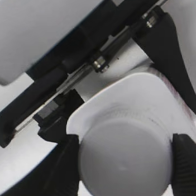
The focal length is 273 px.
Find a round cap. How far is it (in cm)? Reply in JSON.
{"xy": [123, 164], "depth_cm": 10.3}
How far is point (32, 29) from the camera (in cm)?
8.4
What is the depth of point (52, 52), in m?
0.13
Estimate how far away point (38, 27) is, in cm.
8.4
